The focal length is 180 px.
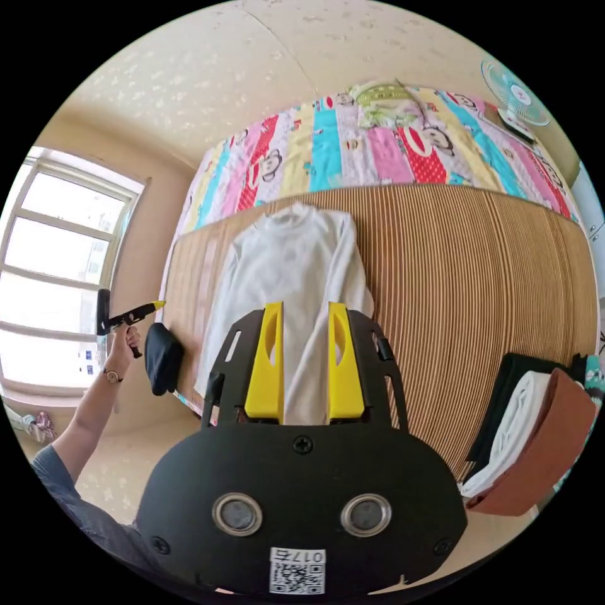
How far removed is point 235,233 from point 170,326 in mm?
616

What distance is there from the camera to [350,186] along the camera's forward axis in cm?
43.1

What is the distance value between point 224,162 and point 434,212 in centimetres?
111.8

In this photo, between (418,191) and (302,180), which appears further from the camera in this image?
(302,180)

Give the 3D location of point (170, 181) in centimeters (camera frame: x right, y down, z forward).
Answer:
(-116.0, -112.5, 104.6)

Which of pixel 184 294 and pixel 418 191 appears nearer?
pixel 418 191

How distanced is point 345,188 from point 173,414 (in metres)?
2.254

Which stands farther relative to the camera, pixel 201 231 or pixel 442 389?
pixel 201 231

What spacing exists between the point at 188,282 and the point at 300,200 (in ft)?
2.038

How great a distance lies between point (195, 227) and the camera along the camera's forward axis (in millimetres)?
797

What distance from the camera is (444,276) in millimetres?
309

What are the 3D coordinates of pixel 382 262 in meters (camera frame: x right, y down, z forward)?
(0.185, -0.110, 0.376)

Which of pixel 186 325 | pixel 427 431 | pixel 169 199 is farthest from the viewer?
pixel 169 199

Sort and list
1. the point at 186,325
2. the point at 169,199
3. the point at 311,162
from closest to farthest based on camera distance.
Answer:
the point at 311,162, the point at 186,325, the point at 169,199

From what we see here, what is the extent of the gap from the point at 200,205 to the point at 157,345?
784 millimetres

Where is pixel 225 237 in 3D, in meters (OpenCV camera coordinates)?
(-0.310, -0.292, 0.638)

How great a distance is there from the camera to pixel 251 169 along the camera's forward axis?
64.9 cm

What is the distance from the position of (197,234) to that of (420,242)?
3.062ft

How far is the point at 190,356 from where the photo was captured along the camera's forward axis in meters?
0.668

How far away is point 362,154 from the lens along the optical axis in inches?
16.37

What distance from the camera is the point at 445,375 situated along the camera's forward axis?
287mm

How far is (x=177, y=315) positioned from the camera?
757 millimetres

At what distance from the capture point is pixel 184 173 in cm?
111.8
